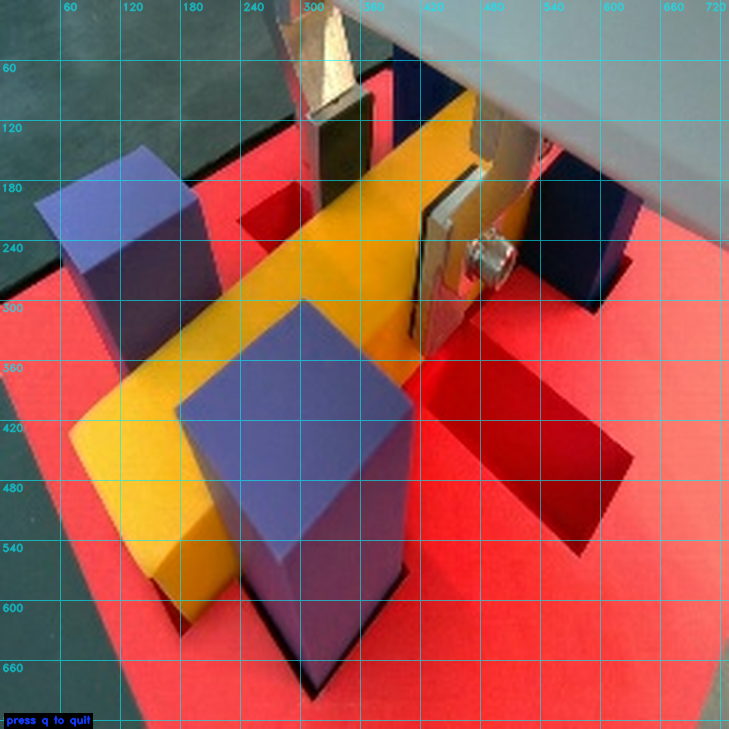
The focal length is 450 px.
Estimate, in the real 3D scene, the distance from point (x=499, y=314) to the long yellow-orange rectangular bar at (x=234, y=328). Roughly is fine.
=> Around 97 millimetres.
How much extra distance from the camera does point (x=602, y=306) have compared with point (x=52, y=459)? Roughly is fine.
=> Estimated 27 millimetres.
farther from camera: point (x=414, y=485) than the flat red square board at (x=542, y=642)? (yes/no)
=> Yes
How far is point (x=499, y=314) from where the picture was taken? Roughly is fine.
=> Its depth is about 164 millimetres.
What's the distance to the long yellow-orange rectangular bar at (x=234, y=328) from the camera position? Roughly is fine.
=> 119 millimetres.
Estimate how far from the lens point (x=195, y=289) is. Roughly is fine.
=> Roughly 123 millimetres from the viewpoint.
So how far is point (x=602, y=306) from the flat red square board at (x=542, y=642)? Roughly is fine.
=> 99 millimetres
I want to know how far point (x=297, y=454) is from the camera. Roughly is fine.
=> Depth: 73 millimetres.
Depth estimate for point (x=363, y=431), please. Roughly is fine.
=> I'd say 75 millimetres.
